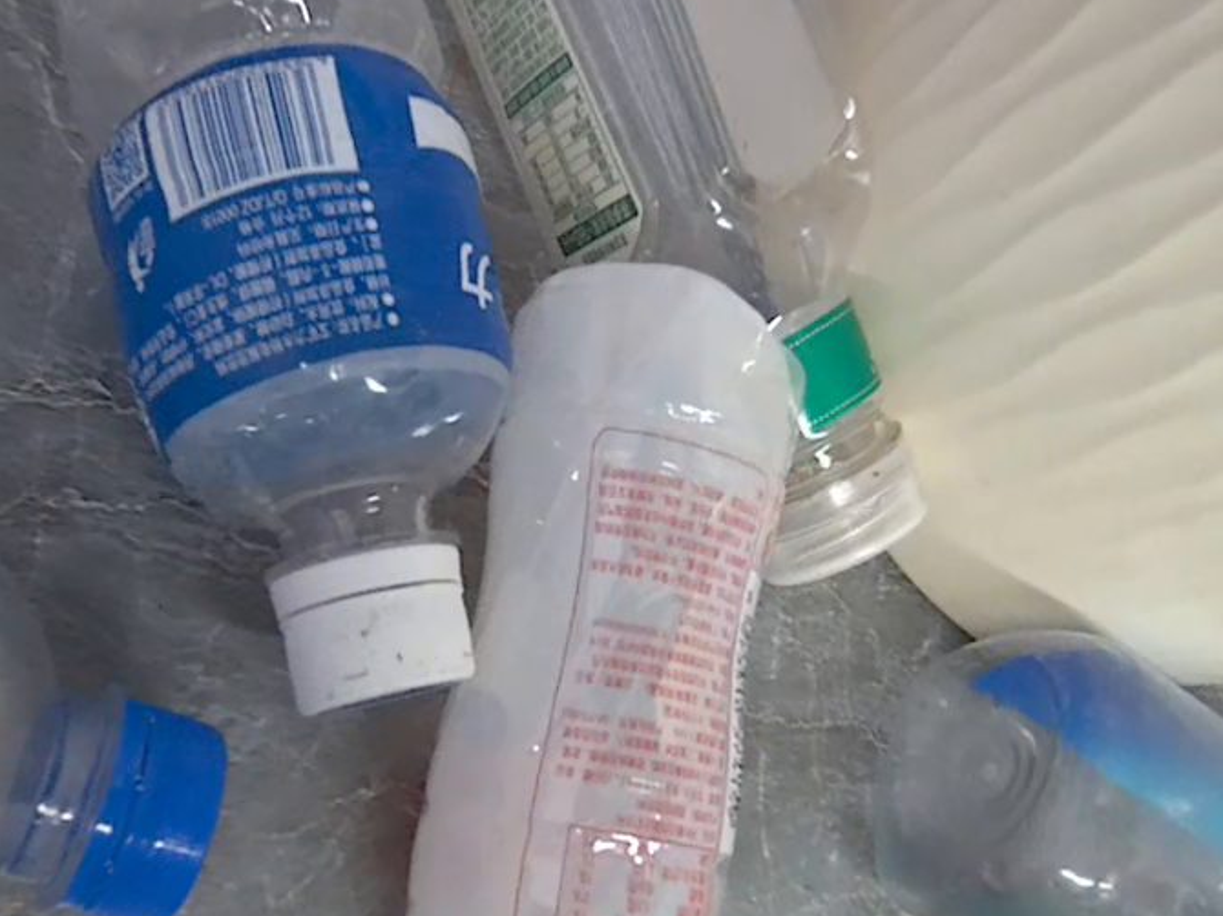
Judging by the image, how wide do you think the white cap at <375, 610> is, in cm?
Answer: 2.8 cm
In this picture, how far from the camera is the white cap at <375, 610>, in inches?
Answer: 7.5 in
